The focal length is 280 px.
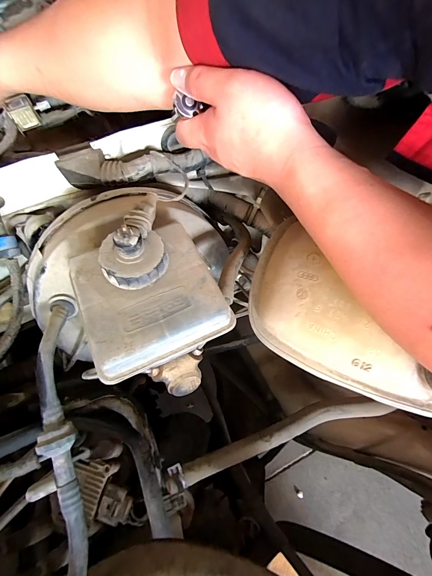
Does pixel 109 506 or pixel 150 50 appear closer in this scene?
pixel 150 50

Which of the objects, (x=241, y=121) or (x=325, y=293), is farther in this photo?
(x=325, y=293)

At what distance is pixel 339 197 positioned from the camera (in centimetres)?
18.5

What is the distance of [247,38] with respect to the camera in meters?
0.183

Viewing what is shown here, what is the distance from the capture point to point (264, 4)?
169 millimetres

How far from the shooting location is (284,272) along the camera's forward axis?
247 mm

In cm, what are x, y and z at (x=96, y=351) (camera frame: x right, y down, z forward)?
(-8.0, 4.2, 18.9)

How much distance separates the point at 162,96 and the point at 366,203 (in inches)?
8.17

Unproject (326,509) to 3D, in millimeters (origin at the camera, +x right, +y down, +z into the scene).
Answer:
(325, 655, 835)

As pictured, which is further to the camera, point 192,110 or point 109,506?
point 109,506

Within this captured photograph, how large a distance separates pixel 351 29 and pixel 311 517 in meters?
1.056

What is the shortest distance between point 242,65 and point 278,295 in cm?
17.2

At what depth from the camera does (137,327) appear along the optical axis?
19.8 cm

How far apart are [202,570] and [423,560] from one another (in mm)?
949

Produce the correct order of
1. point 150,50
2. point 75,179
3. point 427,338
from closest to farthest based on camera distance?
1. point 427,338
2. point 150,50
3. point 75,179

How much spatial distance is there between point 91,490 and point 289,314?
12.13 inches

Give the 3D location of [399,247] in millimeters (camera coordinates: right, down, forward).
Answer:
(107, -24, 165)

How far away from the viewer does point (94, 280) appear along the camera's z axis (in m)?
0.216

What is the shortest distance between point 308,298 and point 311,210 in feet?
0.243

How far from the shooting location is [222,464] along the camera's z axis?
1.115 feet

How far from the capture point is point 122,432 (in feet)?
1.106

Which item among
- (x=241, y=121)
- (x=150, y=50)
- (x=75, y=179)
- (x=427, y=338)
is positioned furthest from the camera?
(x=75, y=179)

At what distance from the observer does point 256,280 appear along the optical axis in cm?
26.8
